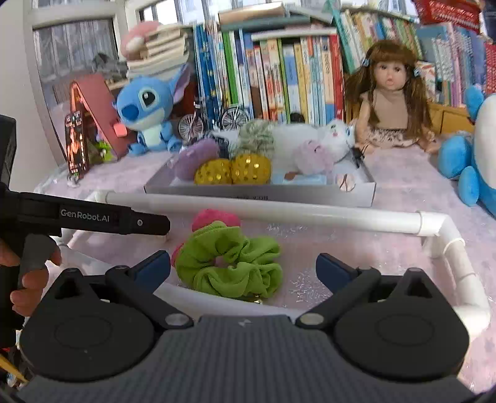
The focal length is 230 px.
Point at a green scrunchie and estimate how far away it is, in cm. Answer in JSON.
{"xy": [255, 274], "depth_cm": 16.9}
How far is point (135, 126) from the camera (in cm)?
47.0
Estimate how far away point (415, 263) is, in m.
0.178
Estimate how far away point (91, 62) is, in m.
0.573
